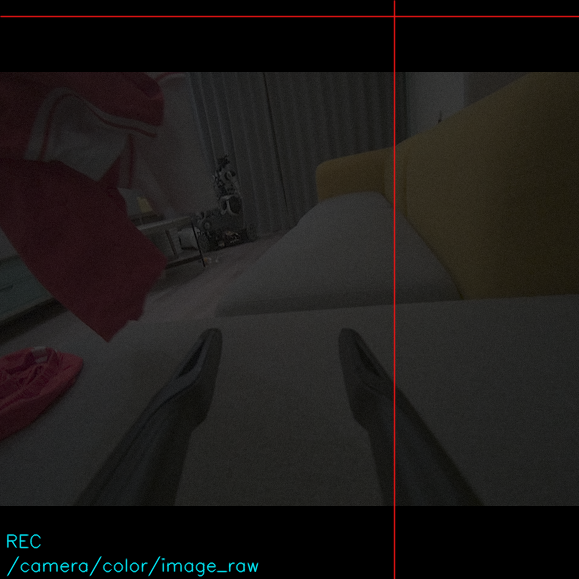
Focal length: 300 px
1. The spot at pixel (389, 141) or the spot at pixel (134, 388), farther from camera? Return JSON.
{"value": "spot at pixel (389, 141)"}
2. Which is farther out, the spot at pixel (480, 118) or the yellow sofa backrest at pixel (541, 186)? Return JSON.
{"value": "spot at pixel (480, 118)"}
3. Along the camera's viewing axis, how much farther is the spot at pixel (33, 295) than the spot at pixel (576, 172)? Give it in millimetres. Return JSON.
{"value_mm": 1445}
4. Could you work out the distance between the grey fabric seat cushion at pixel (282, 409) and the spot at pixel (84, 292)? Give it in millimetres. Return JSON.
{"value_mm": 247}
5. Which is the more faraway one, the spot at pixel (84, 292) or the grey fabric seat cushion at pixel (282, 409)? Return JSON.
{"value": "spot at pixel (84, 292)"}
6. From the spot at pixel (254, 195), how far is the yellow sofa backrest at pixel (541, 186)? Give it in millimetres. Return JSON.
{"value_mm": 3606}
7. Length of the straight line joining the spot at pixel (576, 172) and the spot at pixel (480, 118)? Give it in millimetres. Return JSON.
{"value_mm": 222}
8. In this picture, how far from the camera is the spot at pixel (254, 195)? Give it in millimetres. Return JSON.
{"value_mm": 3825}
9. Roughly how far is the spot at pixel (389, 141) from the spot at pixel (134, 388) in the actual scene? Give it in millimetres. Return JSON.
{"value_mm": 3686}
